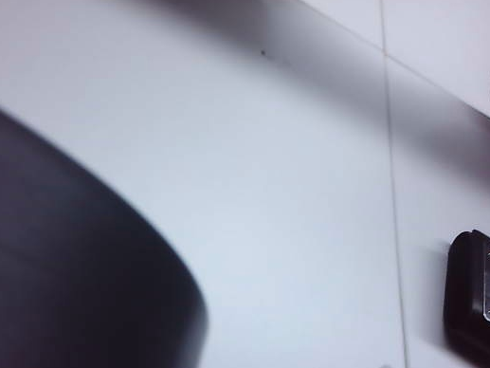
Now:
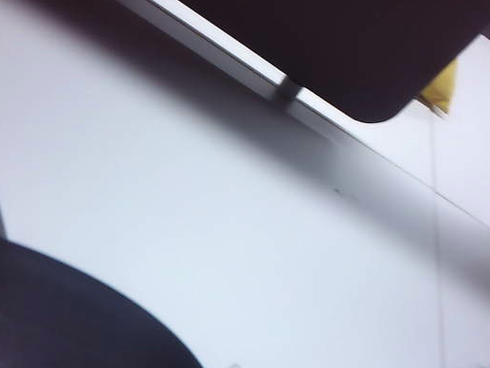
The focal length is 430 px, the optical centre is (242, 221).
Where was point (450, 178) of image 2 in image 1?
[403, 40]
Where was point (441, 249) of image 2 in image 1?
[393, 118]
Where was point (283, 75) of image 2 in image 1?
out of view
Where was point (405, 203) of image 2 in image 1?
[350, 68]
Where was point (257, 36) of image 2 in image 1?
out of view
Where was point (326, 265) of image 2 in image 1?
[253, 141]
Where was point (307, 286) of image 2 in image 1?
[228, 168]
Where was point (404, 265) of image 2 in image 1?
[350, 137]
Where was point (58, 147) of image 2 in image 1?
out of view
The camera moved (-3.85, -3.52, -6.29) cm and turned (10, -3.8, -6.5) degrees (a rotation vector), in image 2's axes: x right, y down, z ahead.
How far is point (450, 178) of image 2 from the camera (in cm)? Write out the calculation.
Same point in image 1: (403, 40)
Lens distortion: small
Corrected for the turn = (403, 40) rotated by (-10, 3.8, 6.5) degrees = (442, 139)
Shift in y = 139 - 178 = -39 px
Pixels from centre = 139 - 221 = -82 px
Depth = (focal length * move down - pixels from centre * move ahead) / shift = (430 * (-3.52) - (-82) * (-6.29)) / (-39) = (-1513.6 - 515.78) / (-39) = -2029.38 / (-39) = 52.0 cm
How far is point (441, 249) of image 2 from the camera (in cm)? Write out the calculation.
Same point in image 1: (393, 118)
Lens distortion: small
Corrected for the turn = (393, 118) rotated by (-10, 3.8, 6.5) degrees = (429, 212)
Shift in y = 212 - 249 = -37 px
Pixels from centre = 212 - 221 = -9 px
Depth = (focal length * move down - pixels from centre * move ahead) / shift = (430 * (-3.52) - (-9) * (-6.29)) / (-37) = (-1513.6 - 56.61) / (-37) = -1570.21 / (-37) = 42.4 cm
